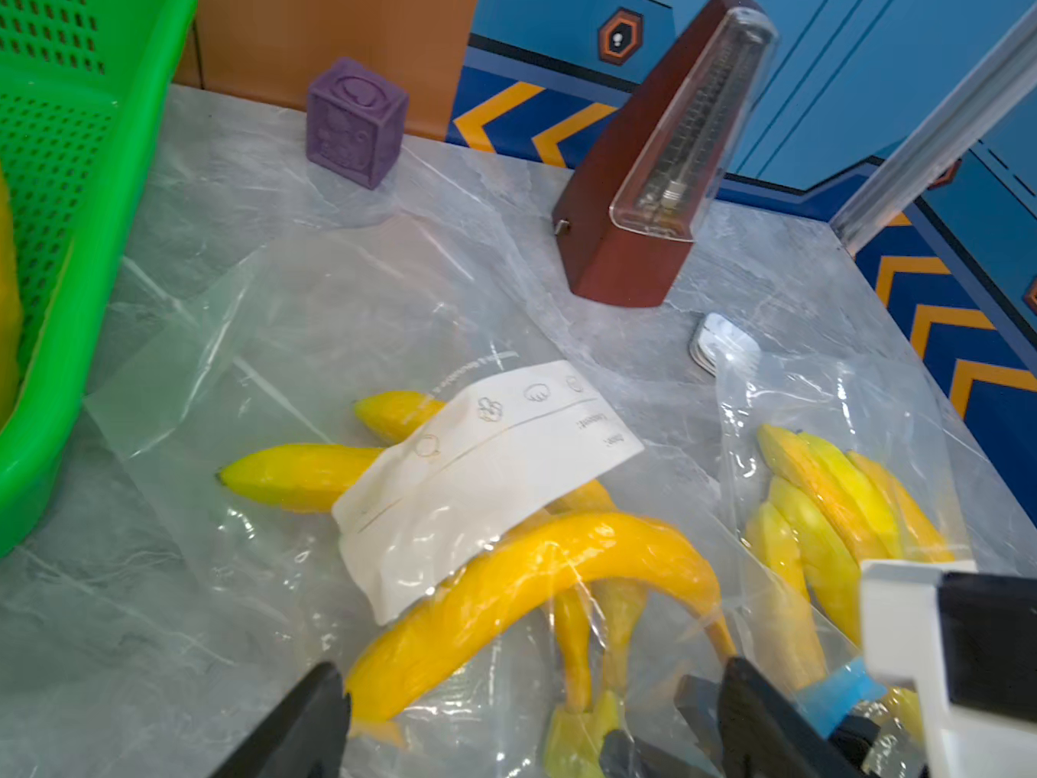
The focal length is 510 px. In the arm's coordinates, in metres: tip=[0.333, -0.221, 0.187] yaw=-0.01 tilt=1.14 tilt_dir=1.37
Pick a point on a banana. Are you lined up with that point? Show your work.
Banana: pixel (584, 546)
Spot straight below the gripper: (384, 753)
Error right in the image ≈ 0.059 m
Error up in the image ≈ 0.066 m
Image right, in the arm's axes = (cos(yaw), sin(yaw)) = (cos(-0.01), sin(-0.01)) = (1.000, -0.010)
Image up, in the arm's axes = (-sin(yaw), cos(yaw)) = (0.010, 1.000)
Move = error right × image right + error up × image up = 0.059 × (1.000, -0.010) + 0.066 × (0.010, 1.000) = (0.060, 0.065) m
Goal = tip + move = (0.333, -0.221) + (0.060, 0.065) = (0.393, -0.156) m
Length of the move = √(0.060² + 0.065²) = 0.088 m
Lined up (within 0.02 m)? 0.088 ≥ 0.02, so no
